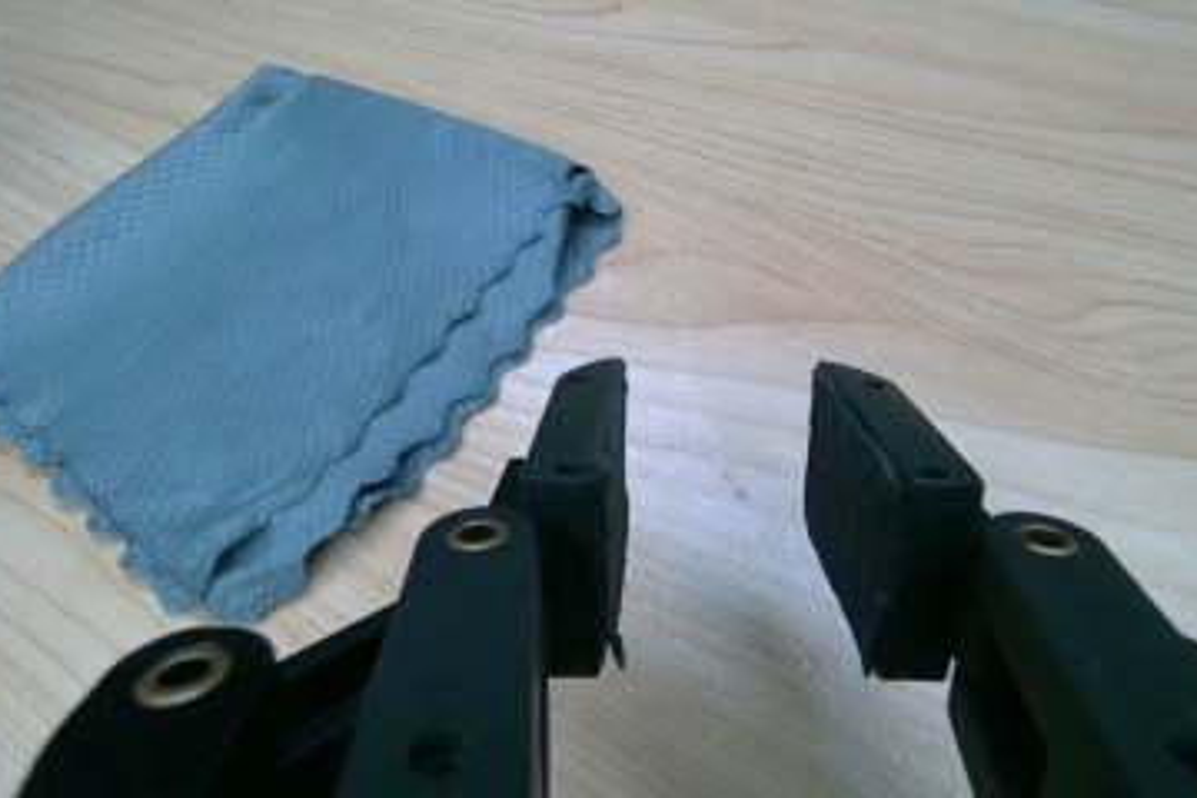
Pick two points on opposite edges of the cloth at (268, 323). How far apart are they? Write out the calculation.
Actual span ≈ 13.0 cm
Edges: (73, 497), (485, 130)
Apparent span = sqrt((485 - 73)^2 + (497 - 130)^2) = 552 px
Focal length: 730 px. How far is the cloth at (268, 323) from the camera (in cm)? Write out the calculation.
Distance from the camera = focal length * actual span / apparent span = 730 * 13.0 / 552 = 17.2 cm
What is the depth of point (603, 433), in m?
0.079
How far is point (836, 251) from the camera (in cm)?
17.7
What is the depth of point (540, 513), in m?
0.073
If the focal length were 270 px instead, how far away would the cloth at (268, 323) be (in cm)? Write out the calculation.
Distance from the camera = focal length * actual span / apparent span = 270 * 13.0 / 552 = 6.4 cm
